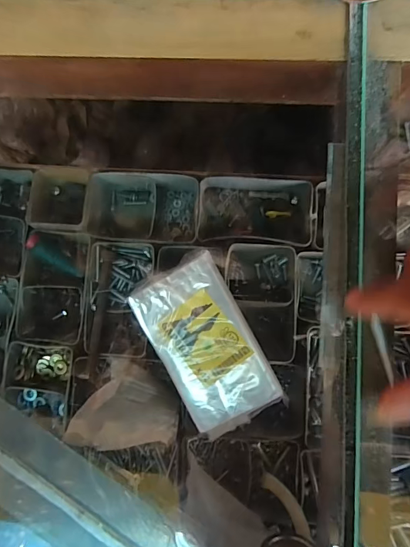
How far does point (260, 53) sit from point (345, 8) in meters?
0.049

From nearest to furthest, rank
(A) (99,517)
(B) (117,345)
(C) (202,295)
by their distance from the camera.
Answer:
(A) (99,517) → (C) (202,295) → (B) (117,345)

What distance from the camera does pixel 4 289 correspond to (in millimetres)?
382

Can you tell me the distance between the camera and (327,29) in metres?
0.195

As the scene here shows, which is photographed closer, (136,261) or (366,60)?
(366,60)

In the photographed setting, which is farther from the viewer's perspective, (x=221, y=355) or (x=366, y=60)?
(x=221, y=355)

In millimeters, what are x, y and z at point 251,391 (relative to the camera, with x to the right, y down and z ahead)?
(35, 90, 305)

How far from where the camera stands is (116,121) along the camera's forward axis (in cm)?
128.0

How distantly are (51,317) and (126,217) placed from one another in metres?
0.116

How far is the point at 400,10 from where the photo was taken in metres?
0.191

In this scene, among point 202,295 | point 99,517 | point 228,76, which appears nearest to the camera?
point 99,517

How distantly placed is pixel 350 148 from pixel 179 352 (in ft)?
0.640

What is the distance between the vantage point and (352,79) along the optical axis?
194mm

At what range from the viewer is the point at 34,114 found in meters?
1.187

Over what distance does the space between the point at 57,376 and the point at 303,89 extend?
301 millimetres

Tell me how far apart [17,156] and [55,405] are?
1078 mm

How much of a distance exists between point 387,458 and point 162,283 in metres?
0.191

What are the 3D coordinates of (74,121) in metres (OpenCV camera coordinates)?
(-0.419, -0.487, 1.243)

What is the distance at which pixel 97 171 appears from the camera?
0.353 m

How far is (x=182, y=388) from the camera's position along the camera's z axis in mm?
313

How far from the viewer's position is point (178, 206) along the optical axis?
0.375 m

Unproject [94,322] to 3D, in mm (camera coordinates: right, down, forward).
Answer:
(-94, 41, 335)

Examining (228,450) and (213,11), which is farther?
(228,450)
